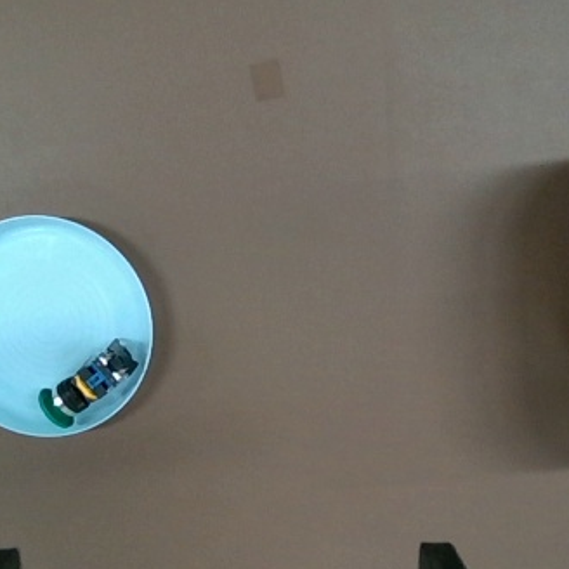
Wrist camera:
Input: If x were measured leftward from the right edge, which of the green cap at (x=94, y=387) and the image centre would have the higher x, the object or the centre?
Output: The object
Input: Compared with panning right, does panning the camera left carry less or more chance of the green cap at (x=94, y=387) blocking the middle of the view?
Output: More
